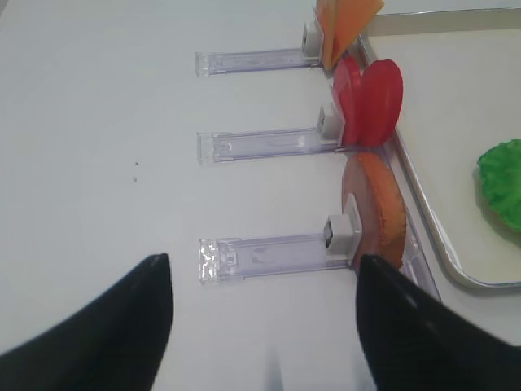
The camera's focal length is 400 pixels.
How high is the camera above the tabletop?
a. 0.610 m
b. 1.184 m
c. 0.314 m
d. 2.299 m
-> c
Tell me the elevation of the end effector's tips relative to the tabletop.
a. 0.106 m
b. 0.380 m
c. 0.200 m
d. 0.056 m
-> c
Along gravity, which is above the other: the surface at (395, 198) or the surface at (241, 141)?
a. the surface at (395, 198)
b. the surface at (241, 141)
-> a
